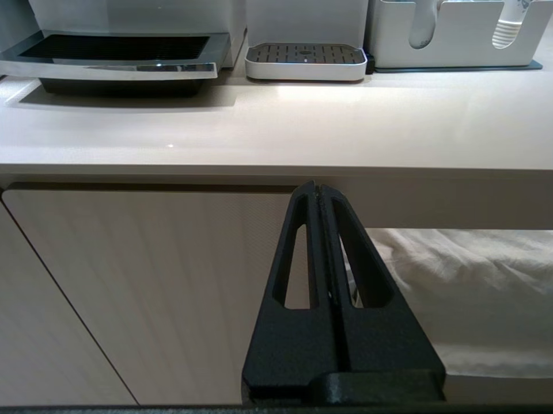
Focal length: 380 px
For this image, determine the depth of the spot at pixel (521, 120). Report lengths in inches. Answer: 19.5 in.
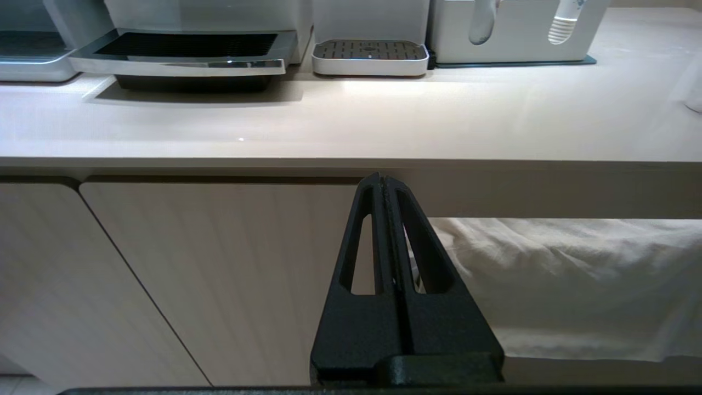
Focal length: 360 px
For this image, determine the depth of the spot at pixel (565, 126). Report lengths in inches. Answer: 18.6 in.
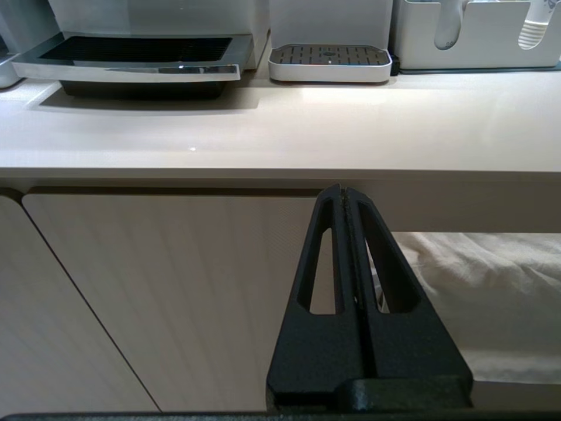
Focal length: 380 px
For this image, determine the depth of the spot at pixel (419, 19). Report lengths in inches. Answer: 22.2 in.
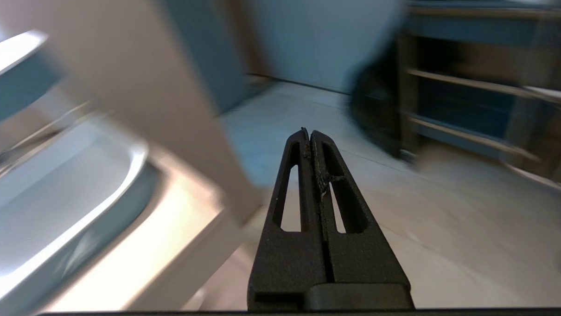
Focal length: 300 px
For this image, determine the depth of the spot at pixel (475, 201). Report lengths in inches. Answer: 51.9 in.
